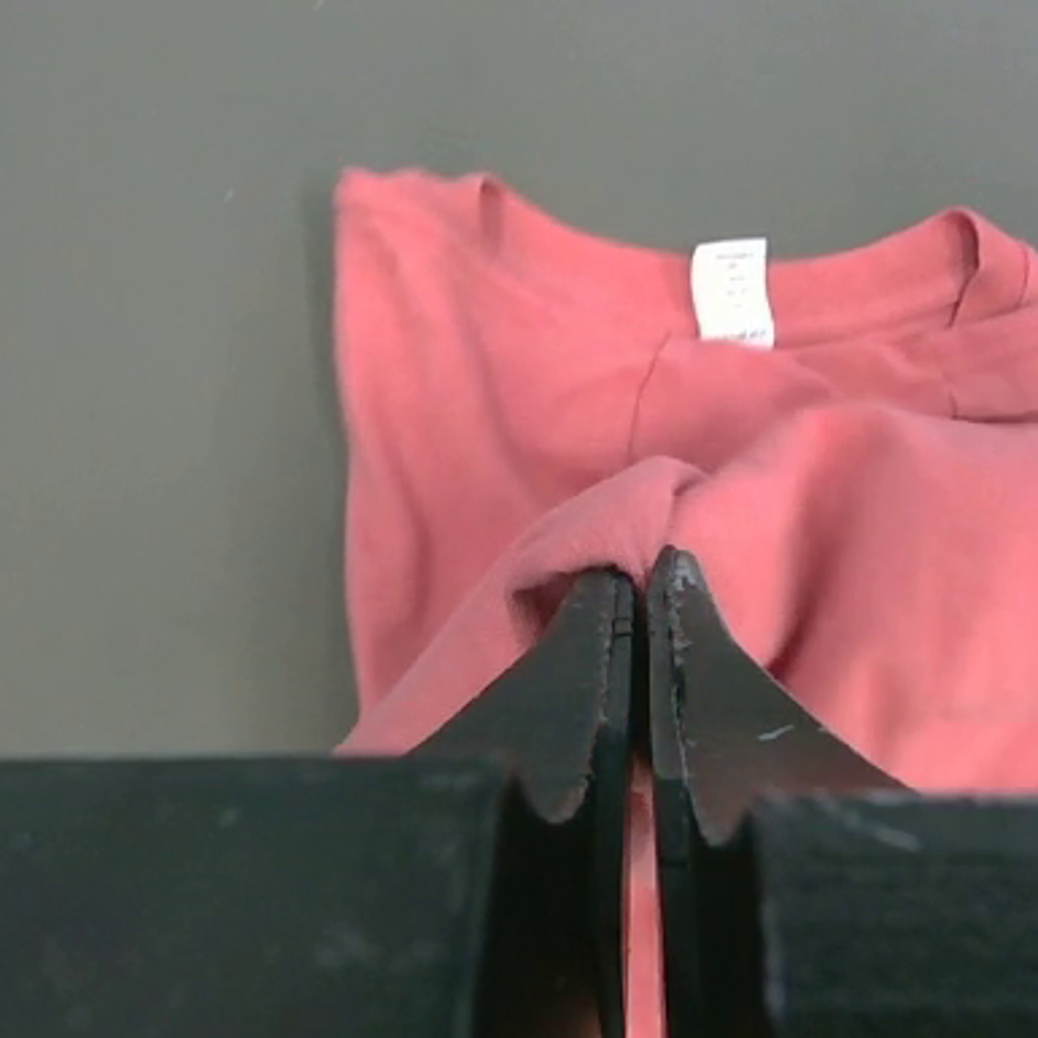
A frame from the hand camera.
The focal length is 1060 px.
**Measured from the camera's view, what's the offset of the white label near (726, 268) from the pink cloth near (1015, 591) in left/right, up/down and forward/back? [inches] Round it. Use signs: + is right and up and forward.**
-2, 3, 6

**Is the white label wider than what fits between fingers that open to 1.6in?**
nope

